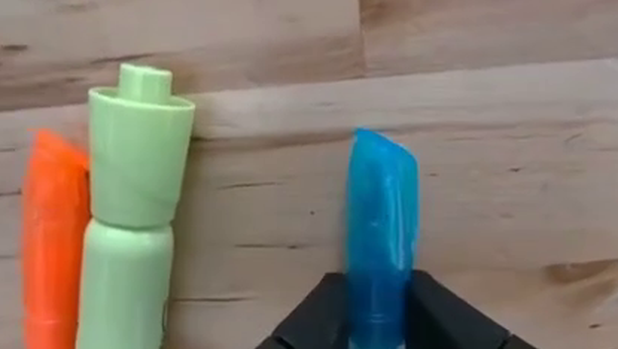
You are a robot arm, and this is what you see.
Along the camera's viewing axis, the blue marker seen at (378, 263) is 0.09 m out.
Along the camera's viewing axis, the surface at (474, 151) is 0.09 m out.
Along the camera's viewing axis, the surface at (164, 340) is 0.10 m out.
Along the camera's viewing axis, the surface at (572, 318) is 0.10 m out.
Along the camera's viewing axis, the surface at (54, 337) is 0.09 m out.
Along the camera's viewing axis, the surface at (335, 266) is 0.10 m out.
